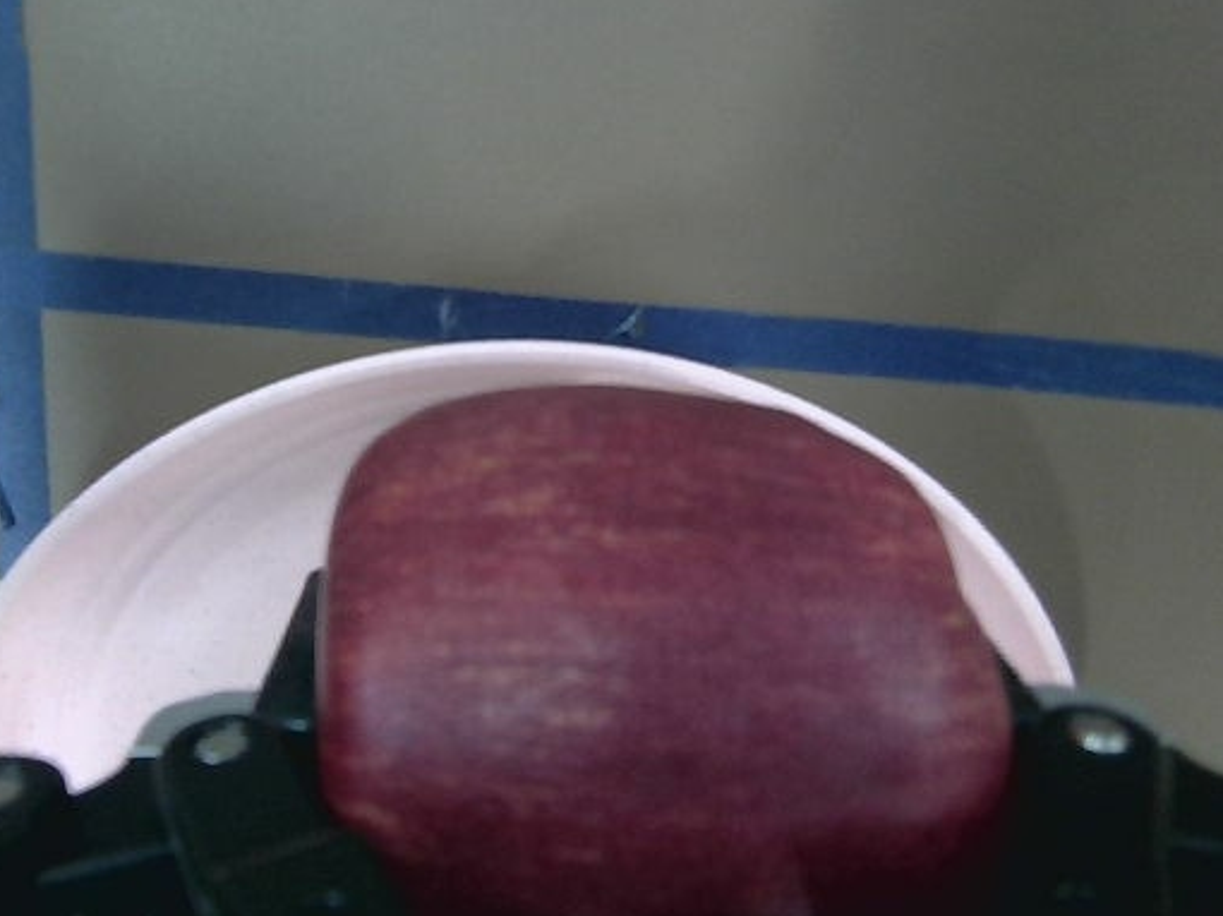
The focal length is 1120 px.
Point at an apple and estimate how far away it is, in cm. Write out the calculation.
Position in the image: (660, 675)
Opposite edges: (320, 657), (993, 657)
Size in pixels = 993 - 320 = 673 px
True size ~ 6.8 cm
Distance from the camera = focal length * true size / size in pixels = 1120 * 6.8 / 673 = 11.3 cm
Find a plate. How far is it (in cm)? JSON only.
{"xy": [149, 598], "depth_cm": 19.3}
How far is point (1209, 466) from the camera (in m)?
0.201
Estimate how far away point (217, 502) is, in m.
0.184
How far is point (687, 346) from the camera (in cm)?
18.9
